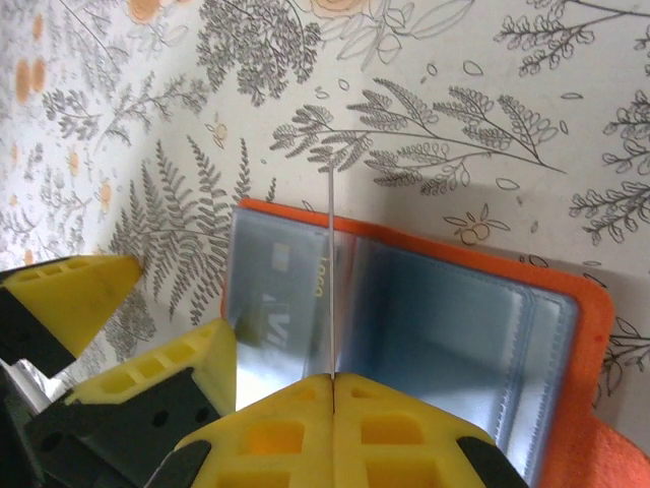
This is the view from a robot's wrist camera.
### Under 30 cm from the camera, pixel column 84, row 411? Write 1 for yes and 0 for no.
1

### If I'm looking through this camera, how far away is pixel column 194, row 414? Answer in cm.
about 14.2 cm

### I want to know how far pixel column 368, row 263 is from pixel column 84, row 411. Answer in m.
about 0.101 m

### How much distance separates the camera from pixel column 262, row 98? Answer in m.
about 0.174 m

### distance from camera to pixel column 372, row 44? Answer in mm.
about 140 mm

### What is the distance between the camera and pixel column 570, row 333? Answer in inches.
about 3.9 in

